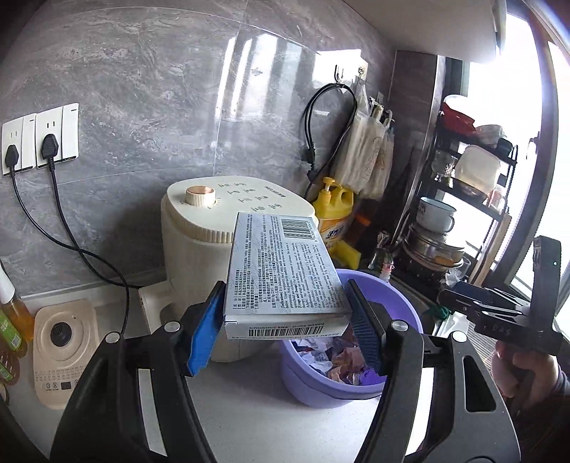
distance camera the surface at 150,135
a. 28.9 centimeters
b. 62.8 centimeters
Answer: a
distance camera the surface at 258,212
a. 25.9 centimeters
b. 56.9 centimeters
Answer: a
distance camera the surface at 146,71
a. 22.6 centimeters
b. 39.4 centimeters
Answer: a
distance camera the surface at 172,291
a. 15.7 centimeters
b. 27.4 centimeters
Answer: b
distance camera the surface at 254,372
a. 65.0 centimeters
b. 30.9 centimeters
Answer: b
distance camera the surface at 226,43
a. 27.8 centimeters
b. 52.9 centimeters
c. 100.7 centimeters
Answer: a
